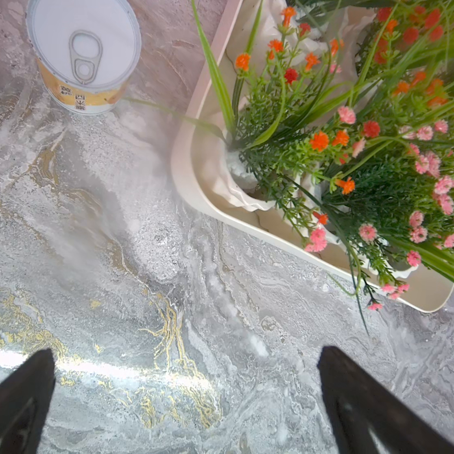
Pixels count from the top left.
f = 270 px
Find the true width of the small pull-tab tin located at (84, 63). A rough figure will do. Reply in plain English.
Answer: Approximately 2 centimeters.
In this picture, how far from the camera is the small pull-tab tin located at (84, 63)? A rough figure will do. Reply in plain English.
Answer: About 19 centimeters.
